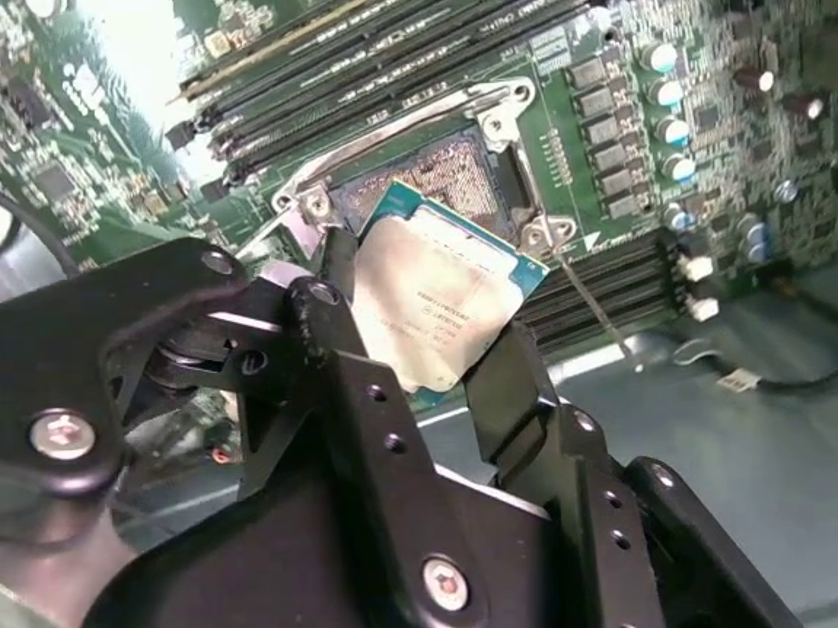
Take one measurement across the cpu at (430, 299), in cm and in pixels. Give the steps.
True span ≈ 4.3 cm
Edge pixels: (355, 254), (495, 339)
Span in pixels = √((495 - 355)² + (339 - 254)²) = 164 px
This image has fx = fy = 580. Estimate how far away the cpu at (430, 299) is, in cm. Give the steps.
Depth = focal length · true span / span in pixels = 580 · 4.3 / 164 = 15.2 cm
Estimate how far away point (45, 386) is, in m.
0.07
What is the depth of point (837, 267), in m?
0.23
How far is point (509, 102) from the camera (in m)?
0.20
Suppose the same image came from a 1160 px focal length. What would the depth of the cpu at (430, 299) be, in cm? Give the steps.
Depth = focal length · true span / span in pixels = 1160 · 4.3 / 164 = 30.4 cm
